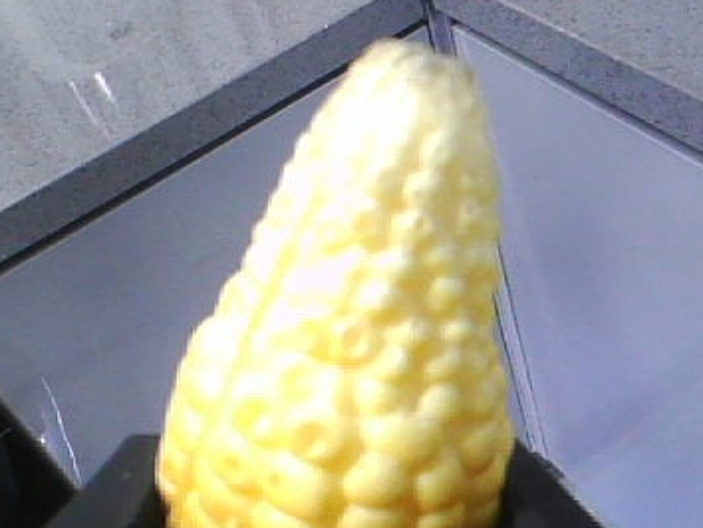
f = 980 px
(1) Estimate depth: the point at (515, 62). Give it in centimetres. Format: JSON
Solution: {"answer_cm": 77.6}
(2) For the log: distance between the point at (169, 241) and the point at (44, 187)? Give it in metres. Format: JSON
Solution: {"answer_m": 0.107}
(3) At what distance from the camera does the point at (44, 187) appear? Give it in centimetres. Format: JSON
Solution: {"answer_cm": 72.8}
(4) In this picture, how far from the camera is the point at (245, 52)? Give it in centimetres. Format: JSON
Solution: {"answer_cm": 78.4}
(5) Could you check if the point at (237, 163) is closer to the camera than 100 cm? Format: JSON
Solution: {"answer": true}
